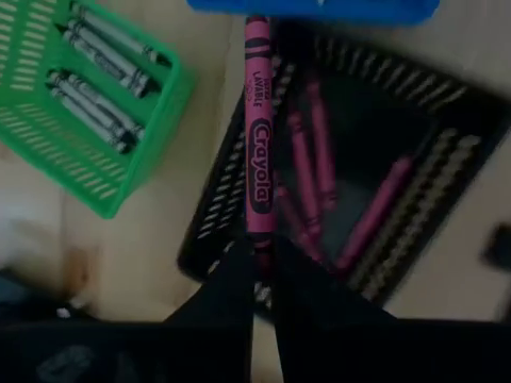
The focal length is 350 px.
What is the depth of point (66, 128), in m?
0.27
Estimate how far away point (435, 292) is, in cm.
21.6
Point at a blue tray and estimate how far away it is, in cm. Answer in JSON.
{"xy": [389, 16], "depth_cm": 14.2}
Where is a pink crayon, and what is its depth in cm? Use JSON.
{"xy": [319, 121], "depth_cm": 21.2}
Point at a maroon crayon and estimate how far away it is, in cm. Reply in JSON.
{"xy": [261, 218], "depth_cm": 9.9}
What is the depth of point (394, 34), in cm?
19.2
